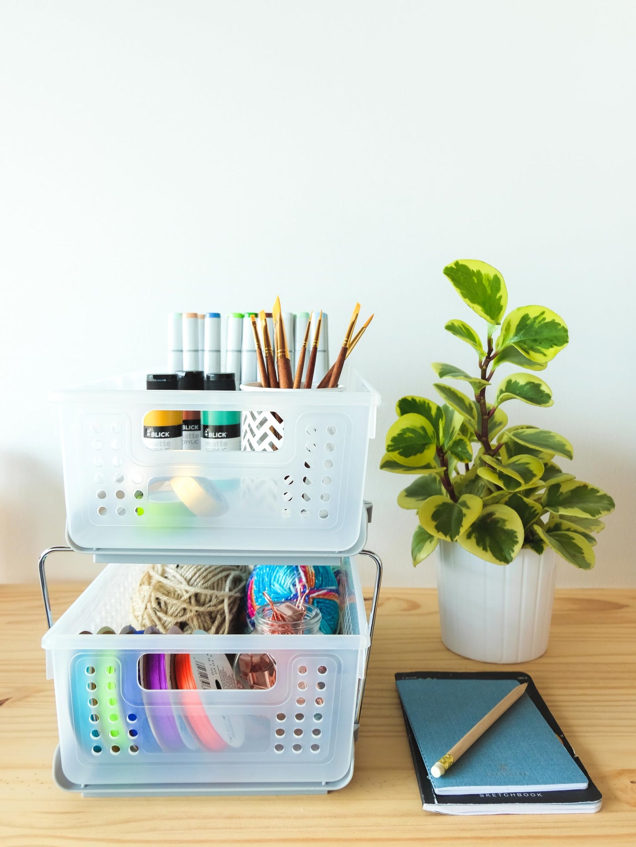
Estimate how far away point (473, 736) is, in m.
0.60
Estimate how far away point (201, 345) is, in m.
0.69
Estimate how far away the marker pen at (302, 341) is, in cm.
75.9
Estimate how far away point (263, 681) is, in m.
0.55
